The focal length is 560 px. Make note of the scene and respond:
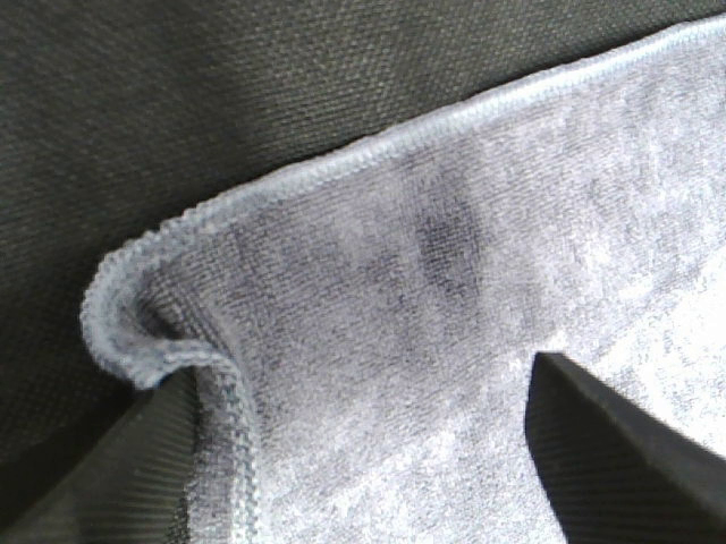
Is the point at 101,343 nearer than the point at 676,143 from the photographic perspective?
Yes

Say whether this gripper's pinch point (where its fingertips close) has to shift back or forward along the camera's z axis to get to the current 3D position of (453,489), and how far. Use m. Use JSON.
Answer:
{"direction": "forward", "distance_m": 0.031}

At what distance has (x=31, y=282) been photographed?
0.102m

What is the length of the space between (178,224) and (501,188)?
79mm

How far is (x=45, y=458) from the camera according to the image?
0.255ft

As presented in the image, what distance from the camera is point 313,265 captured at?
4.86 inches

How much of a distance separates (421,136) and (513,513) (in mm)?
111

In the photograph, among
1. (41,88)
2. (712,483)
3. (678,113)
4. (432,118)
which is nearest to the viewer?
(712,483)

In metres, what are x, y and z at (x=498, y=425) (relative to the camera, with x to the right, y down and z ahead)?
(0.038, 0.049, 0.154)

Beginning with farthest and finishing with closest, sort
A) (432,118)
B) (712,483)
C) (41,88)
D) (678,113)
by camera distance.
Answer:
(678,113) > (432,118) > (41,88) > (712,483)

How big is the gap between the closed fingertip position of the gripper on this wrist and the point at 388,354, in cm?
1.7

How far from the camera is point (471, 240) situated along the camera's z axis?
0.140 m

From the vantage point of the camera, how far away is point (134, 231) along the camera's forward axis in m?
0.108

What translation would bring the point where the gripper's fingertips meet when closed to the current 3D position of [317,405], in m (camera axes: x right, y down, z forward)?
(-0.010, 0.005, 0.009)

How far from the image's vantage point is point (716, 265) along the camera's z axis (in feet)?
0.588

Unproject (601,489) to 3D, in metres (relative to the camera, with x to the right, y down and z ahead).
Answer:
(0.038, 0.039, 0.090)

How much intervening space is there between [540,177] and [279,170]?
7.0 cm

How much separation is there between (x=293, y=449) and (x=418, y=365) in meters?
0.036

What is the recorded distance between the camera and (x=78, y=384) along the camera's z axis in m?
0.108

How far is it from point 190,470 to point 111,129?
7.0 centimetres

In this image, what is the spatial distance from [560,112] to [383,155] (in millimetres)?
52

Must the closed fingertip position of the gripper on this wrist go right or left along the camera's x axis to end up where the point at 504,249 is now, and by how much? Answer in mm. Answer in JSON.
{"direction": "right", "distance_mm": 37}

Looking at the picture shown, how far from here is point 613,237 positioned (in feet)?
0.523

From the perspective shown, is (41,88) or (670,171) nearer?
(41,88)

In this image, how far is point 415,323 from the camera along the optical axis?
0.137 meters

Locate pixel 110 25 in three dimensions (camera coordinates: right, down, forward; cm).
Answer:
(-4.4, -3.9, 10.0)

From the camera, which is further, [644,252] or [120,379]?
[644,252]
